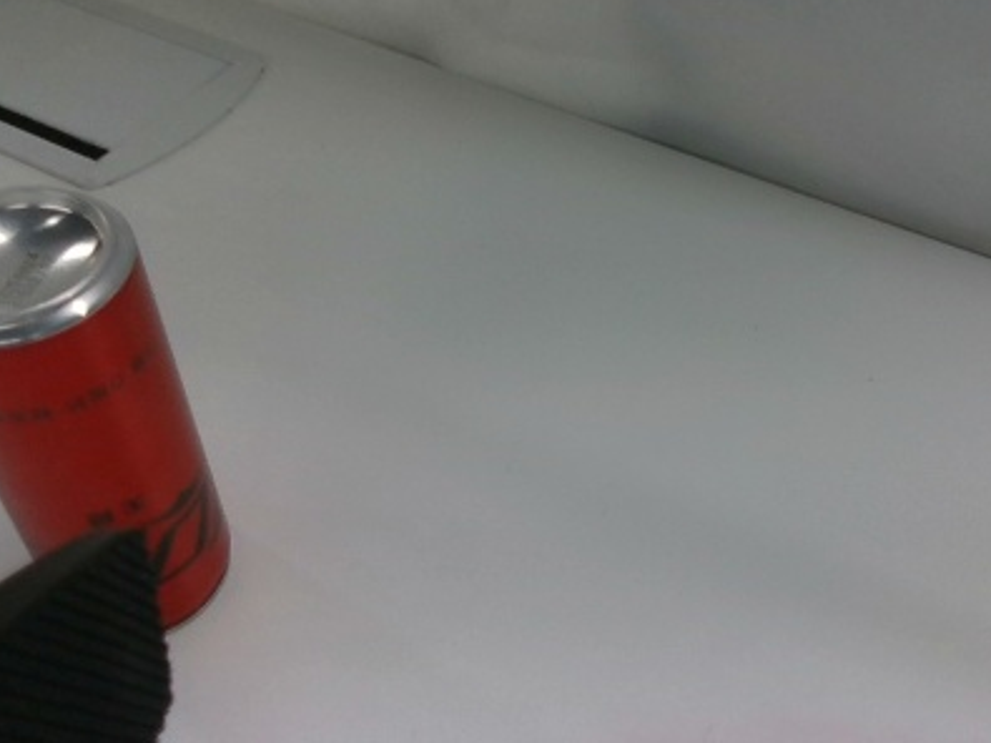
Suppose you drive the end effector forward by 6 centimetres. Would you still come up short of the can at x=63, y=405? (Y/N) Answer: Y
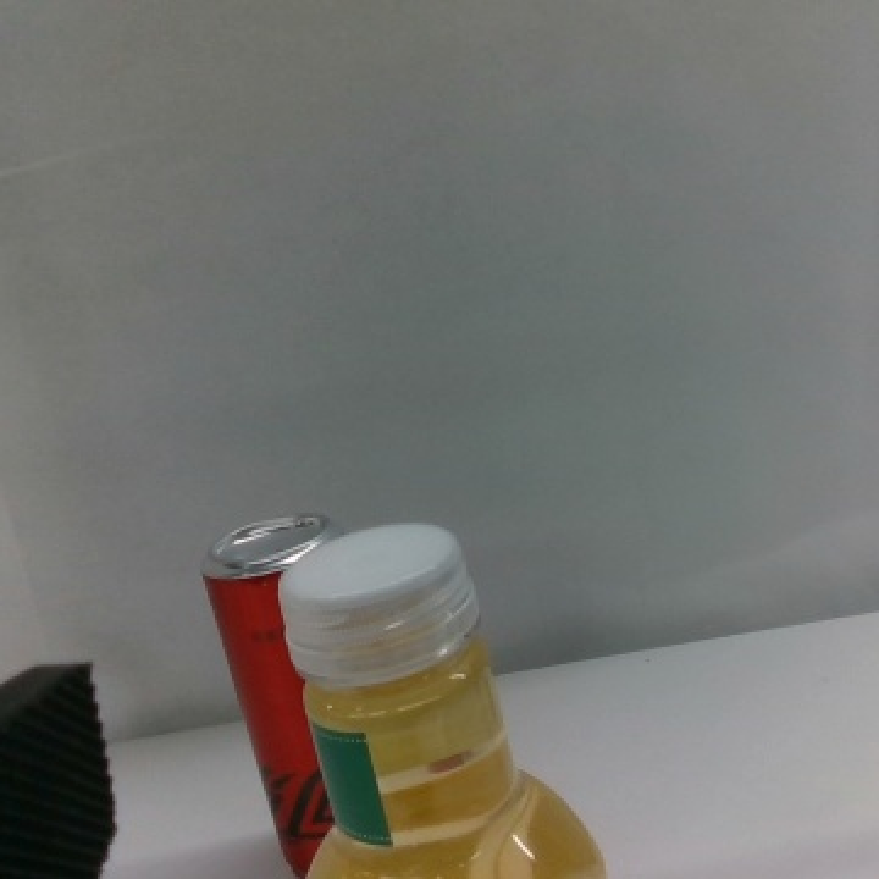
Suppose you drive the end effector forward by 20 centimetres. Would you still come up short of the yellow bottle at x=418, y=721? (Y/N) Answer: N
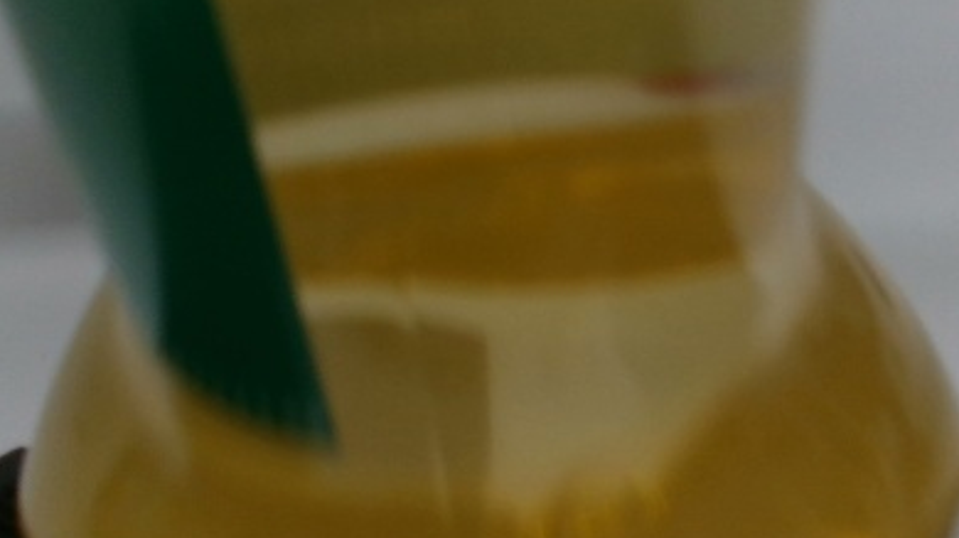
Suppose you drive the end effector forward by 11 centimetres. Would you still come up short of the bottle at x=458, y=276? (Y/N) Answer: Y
